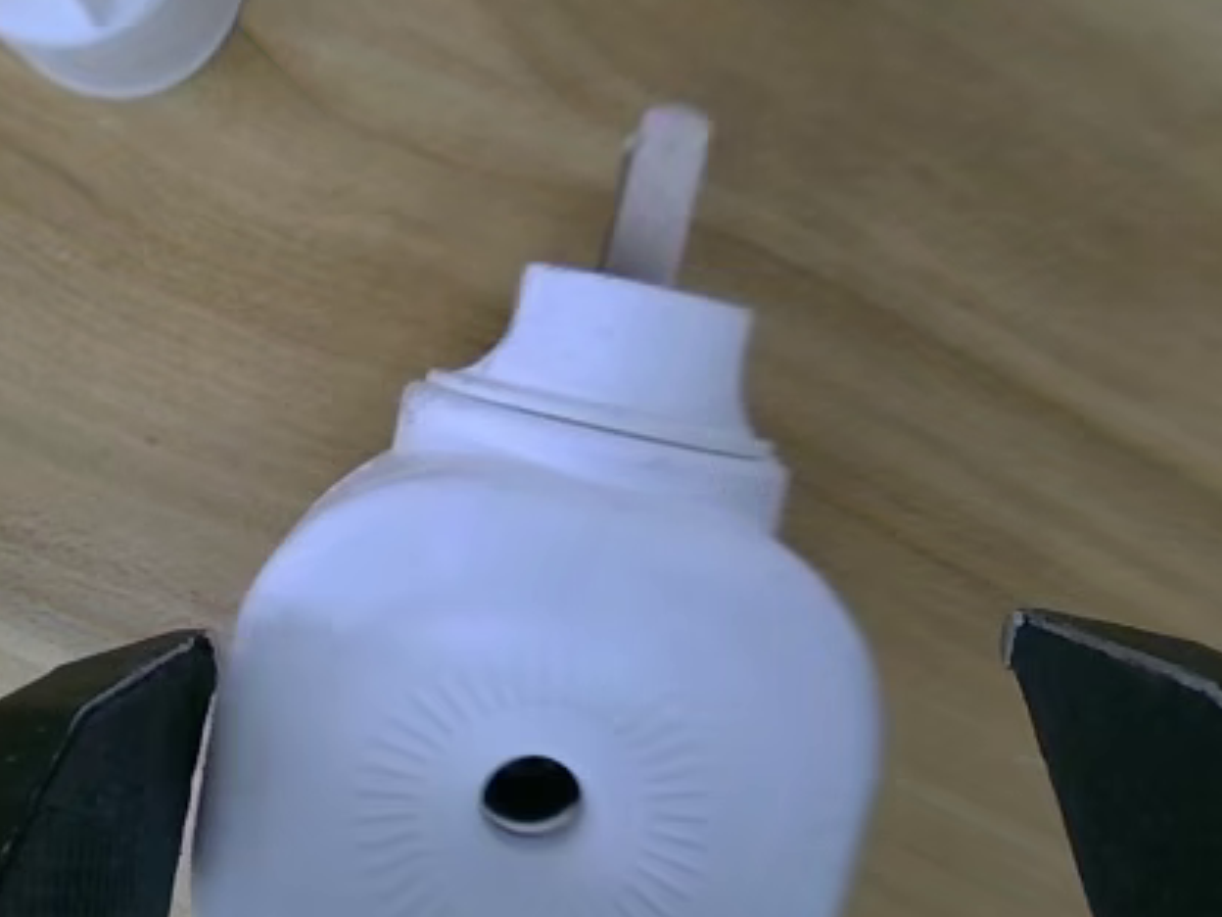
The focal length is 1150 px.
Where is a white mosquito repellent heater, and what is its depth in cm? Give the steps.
Location: (536, 795)
Edges: (271, 556), (867, 658)
Size in the image = sqrt((867 - 271)^2 + (658 - 556)^2) = 605 px
Actual size: about 4.8 cm
Distance from the camera = focal length * actual size / size in the image = 1150 * 4.8 / 605 = 9.1 cm
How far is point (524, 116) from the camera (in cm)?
12.0
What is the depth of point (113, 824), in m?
0.079
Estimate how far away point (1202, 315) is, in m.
0.126
